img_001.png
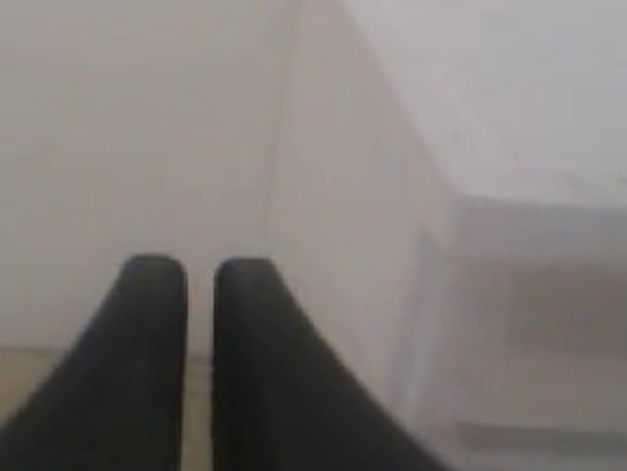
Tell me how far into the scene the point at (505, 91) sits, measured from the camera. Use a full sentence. The estimated depth of the point at (505, 91) from the camera is 39.7 centimetres.
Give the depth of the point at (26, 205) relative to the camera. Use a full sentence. The distance from the camera to the point at (26, 205) is 56.5 centimetres.
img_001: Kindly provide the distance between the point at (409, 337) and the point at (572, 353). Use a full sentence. The distance of the point at (409, 337) from the point at (572, 353) is about 5.0 centimetres.
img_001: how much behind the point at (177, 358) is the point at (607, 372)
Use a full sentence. The point at (607, 372) is farther from the camera than the point at (177, 358) by 28.3 centimetres.
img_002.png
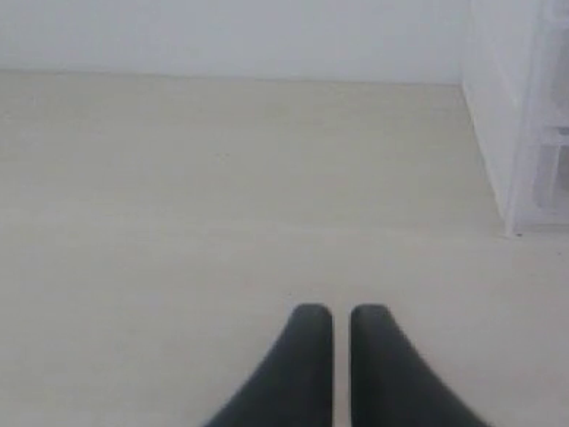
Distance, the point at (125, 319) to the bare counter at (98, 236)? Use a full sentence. A string stretched from the point at (125, 319) to the bare counter at (98, 236) would measure 8.5 centimetres.
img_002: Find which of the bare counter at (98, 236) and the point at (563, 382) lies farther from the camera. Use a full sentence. Of the bare counter at (98, 236) and the point at (563, 382), the one sitting further away is the bare counter at (98, 236).
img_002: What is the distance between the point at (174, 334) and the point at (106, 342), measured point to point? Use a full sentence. In the real scene, the point at (174, 334) and the point at (106, 342) are separated by 3.5 centimetres, point to point.
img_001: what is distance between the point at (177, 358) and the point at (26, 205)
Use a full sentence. As the crow flies, the point at (177, 358) to the point at (26, 205) is 49.0 centimetres.
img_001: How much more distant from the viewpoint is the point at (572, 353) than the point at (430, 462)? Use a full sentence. The depth of the point at (572, 353) exceeds that of the point at (430, 462) by 29.3 centimetres.
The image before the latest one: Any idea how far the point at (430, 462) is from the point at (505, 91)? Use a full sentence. As the crow flies, the point at (430, 462) to the point at (505, 91) is 33.0 centimetres.
